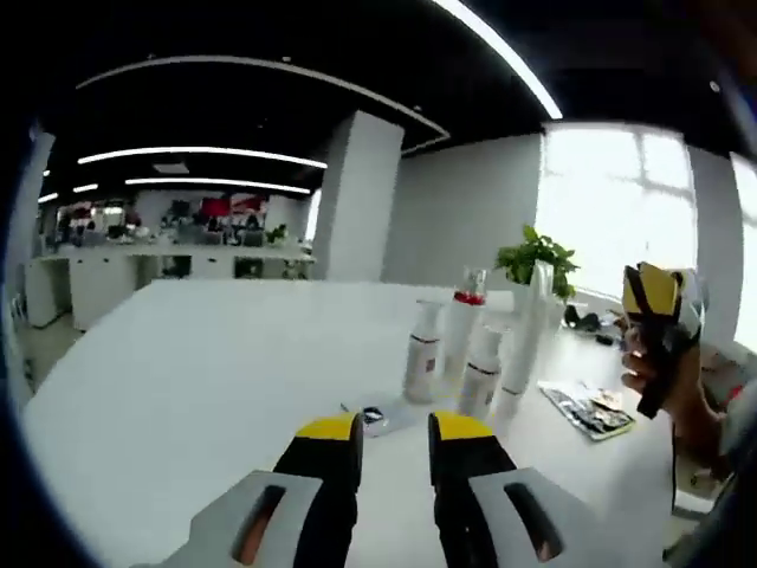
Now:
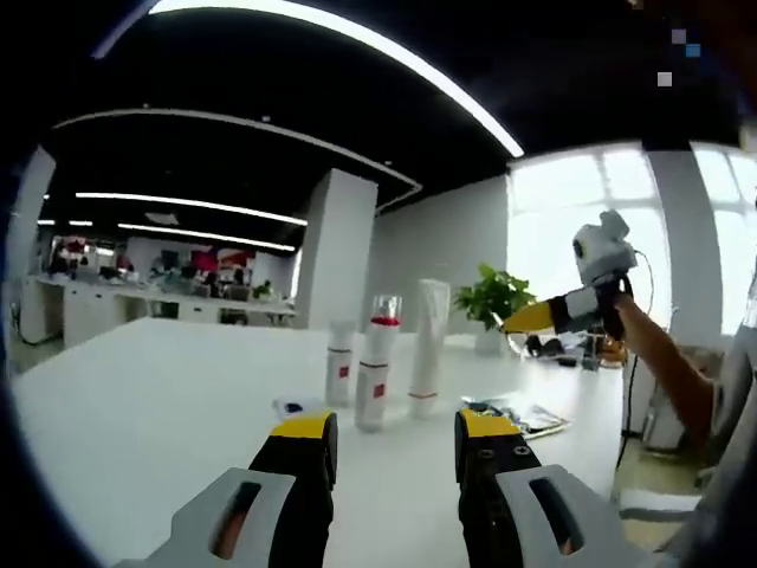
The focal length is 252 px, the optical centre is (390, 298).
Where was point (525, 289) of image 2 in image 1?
[568, 258]
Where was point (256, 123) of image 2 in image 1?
[274, 64]
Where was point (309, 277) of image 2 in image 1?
[329, 223]
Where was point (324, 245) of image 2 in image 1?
[345, 191]
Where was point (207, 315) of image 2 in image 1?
[221, 266]
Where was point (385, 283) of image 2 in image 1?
[405, 230]
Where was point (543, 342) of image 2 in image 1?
[581, 315]
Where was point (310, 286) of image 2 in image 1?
[330, 233]
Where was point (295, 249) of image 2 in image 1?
[311, 191]
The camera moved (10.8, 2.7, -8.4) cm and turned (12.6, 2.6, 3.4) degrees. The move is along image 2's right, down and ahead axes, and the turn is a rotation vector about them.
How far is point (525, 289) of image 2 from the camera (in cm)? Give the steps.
Same point in image 1: (568, 258)
Lens distortion: too large to triangulate
Estimated depth ≈ 95.8 cm
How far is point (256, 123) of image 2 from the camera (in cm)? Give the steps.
Same point in image 1: (274, 64)
Lens distortion: too large to triangulate
Estimated depth ≈ 183.4 cm
